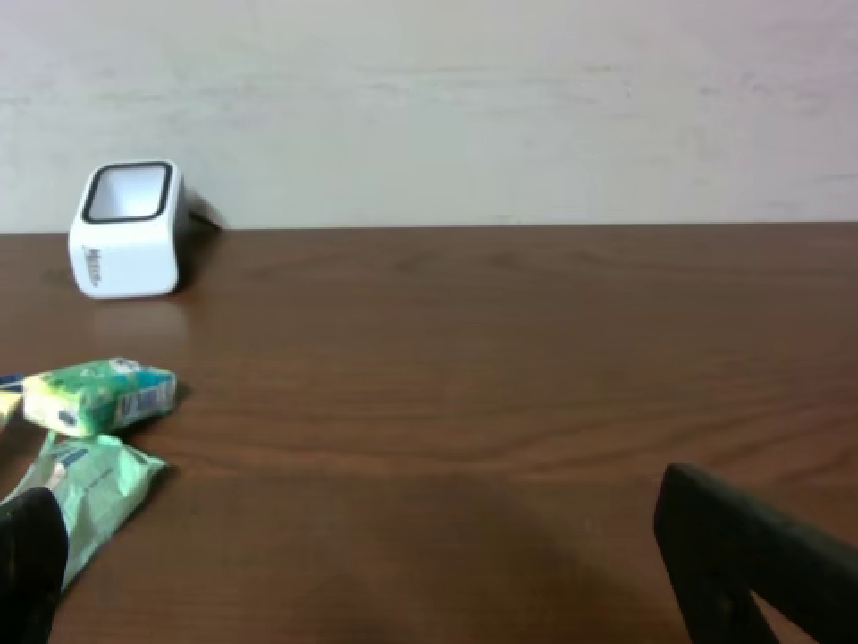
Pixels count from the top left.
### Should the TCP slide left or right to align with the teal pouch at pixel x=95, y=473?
left

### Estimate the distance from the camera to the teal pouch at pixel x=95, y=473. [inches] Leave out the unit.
11.3

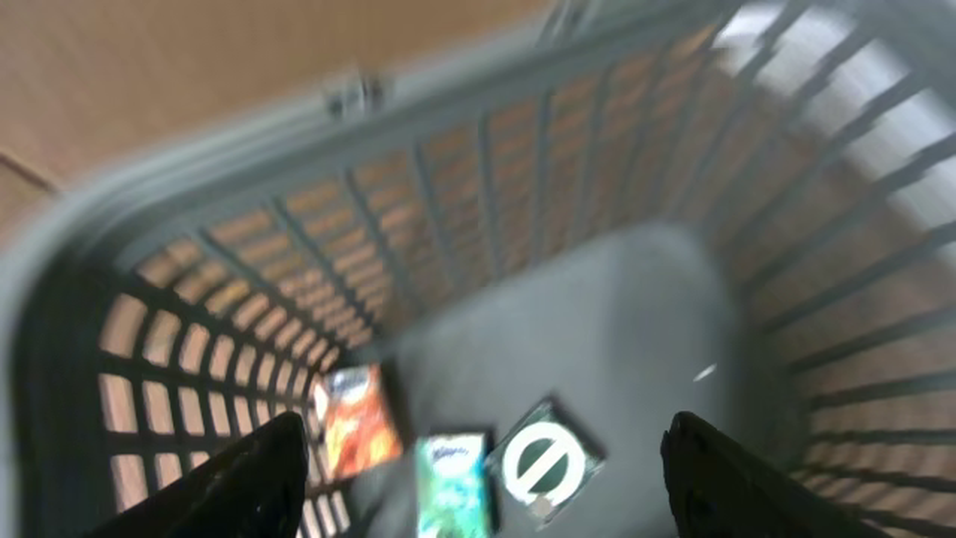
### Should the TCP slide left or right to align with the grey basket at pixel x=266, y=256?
left

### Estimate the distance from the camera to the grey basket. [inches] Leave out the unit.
10.1

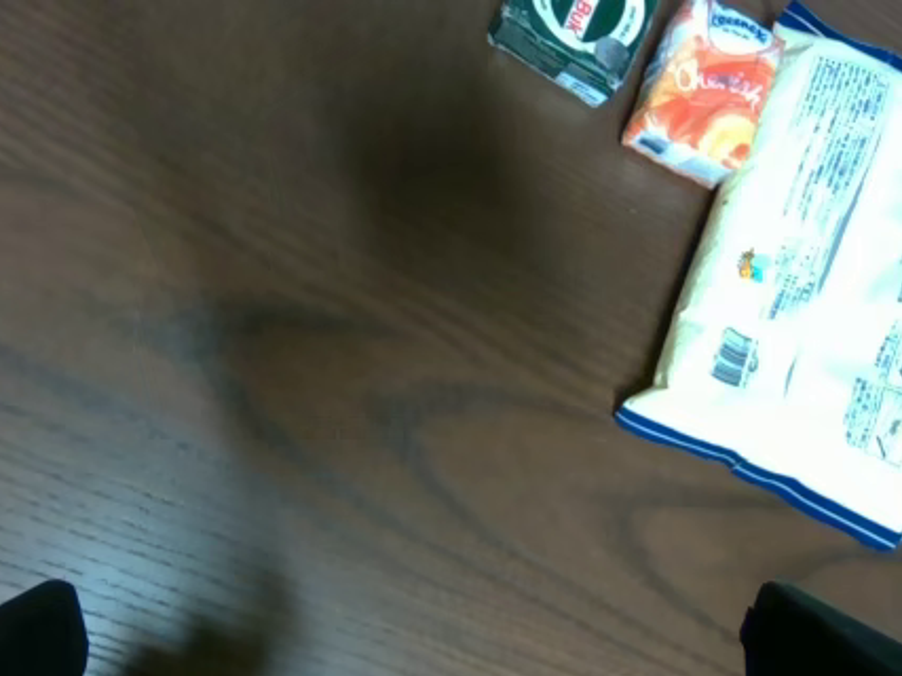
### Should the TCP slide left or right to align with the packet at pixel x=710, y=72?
right

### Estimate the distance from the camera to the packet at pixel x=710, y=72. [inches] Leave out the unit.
12.0

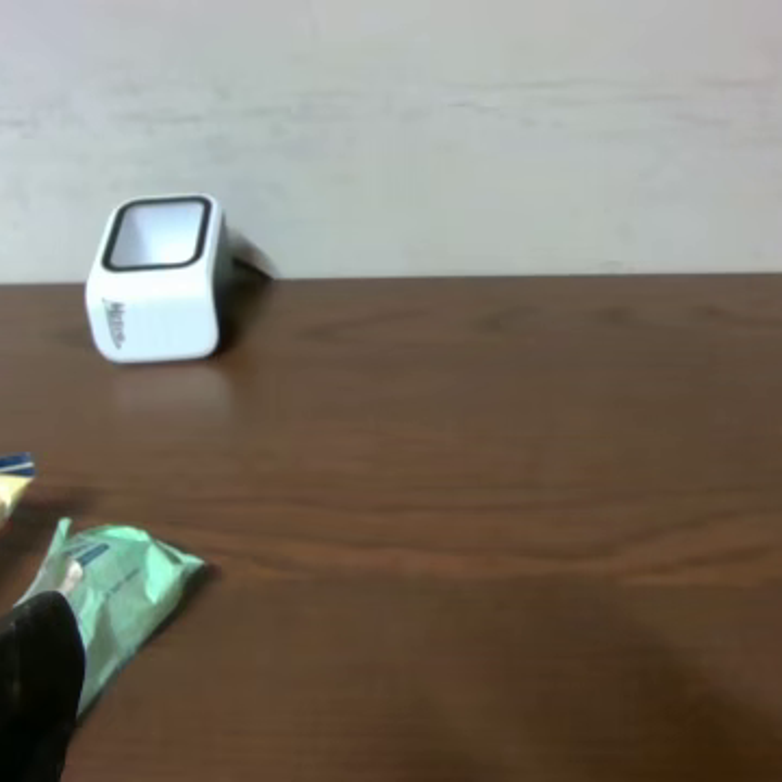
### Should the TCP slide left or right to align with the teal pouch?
left

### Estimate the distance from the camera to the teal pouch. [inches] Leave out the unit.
11.3

